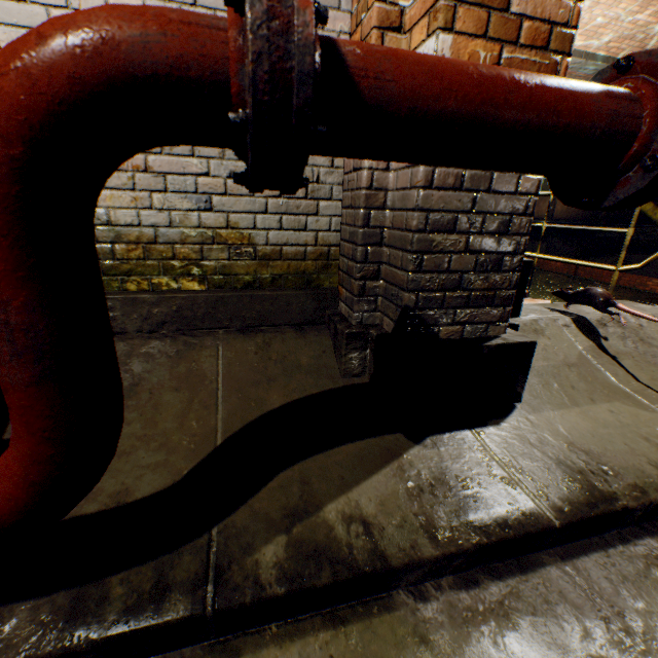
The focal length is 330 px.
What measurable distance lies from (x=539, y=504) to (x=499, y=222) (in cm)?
126

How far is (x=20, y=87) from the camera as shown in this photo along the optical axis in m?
0.53

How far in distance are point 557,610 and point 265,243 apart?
209 centimetres

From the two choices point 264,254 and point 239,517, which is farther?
point 264,254

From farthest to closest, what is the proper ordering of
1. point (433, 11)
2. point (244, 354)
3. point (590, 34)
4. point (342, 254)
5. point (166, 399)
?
1. point (590, 34)
2. point (342, 254)
3. point (244, 354)
4. point (166, 399)
5. point (433, 11)

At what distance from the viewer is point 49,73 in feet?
1.74

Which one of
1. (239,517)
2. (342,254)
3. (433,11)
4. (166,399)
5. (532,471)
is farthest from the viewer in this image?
(342,254)

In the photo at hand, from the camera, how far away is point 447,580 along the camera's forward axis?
1.16 meters

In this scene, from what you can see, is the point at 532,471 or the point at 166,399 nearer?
the point at 532,471

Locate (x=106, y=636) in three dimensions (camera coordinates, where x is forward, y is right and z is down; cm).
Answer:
(87, -59, 82)

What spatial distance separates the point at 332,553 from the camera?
3.61 feet

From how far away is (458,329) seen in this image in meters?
1.77

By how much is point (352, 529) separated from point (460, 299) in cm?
118

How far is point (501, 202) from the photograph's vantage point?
1.58 m

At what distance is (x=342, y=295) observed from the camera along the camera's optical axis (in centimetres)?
209

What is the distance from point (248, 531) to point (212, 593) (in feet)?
0.67

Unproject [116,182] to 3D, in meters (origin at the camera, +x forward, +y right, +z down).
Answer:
(1.74, -1.12, -0.78)

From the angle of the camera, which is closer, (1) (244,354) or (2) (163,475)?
(2) (163,475)

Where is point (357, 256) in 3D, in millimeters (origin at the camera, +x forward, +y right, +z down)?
(1798, 155, -396)

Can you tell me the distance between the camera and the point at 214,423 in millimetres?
1583

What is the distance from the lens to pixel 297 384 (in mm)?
1825

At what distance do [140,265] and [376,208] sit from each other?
1382 mm

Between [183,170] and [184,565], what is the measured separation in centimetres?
182
